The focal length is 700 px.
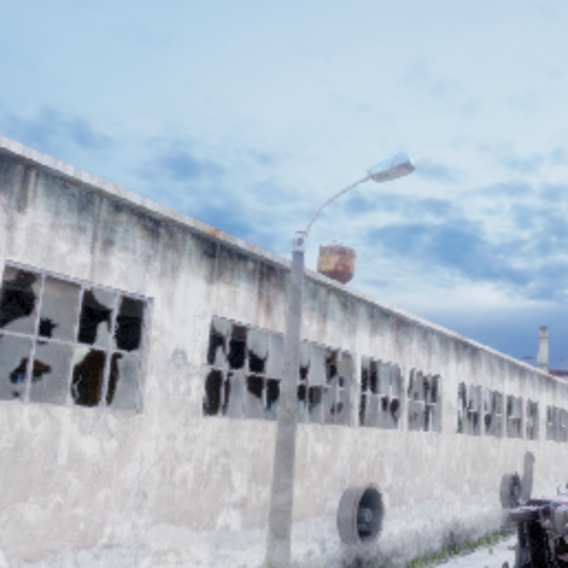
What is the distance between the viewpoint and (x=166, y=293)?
1765 cm

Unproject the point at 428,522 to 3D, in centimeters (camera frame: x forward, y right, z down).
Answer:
(2924, 628, 1031)

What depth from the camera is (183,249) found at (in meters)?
18.3

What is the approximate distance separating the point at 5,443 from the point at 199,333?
5.56m

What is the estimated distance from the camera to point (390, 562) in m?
26.2

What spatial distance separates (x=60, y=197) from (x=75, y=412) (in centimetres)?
438

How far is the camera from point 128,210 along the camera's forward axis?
55.5 ft

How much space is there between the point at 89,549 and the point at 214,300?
21.6 feet

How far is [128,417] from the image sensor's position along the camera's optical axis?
16.5 m

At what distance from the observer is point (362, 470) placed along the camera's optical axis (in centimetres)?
2484

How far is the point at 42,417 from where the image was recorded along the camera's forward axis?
14.7 meters

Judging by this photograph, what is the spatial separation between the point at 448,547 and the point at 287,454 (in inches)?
825

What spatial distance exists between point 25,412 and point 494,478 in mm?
28862

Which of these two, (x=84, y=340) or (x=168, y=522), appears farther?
(x=84, y=340)

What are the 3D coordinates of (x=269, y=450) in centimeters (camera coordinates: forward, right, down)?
(2052, -25, 482)

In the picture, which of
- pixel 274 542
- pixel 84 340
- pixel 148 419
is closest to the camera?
pixel 274 542

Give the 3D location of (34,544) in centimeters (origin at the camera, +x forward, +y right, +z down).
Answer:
(1437, -453, 498)

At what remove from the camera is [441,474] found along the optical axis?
30742 mm

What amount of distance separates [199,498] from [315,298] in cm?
765

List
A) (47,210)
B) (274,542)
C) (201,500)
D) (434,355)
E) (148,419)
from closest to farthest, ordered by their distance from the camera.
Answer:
(274,542)
(47,210)
(148,419)
(201,500)
(434,355)

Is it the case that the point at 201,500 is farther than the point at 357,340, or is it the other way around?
the point at 357,340

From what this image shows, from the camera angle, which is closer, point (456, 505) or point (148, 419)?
point (148, 419)

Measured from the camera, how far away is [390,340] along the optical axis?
27379 millimetres
